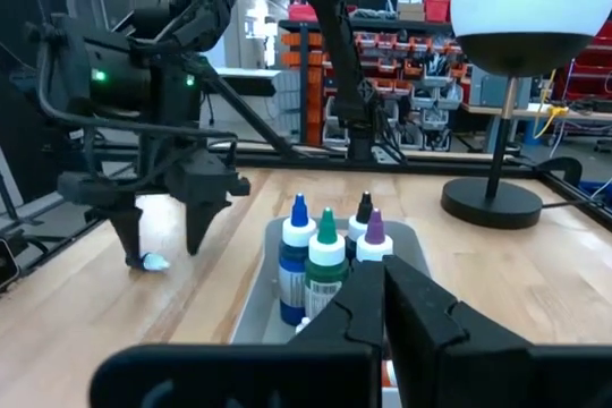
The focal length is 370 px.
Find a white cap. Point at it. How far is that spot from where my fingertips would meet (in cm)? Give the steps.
Where the fingertips would meet: at (382, 267), depth ≈ 10.9 cm
White cap: at (325, 253), depth ≈ 27.2 cm
Forward = object depth − fingertip depth = 27.2 − 10.9 = 16.3 cm
Right of the fingertips ≈ -2.6 cm
Down from the fingertips ≈ 1.7 cm
Distance = √(forward² + right² + down²) = √(16.3² + (-2.6)² + 1.7²) = 16.6 cm
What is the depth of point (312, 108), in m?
2.57
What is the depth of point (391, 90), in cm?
220.0
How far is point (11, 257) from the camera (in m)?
0.36
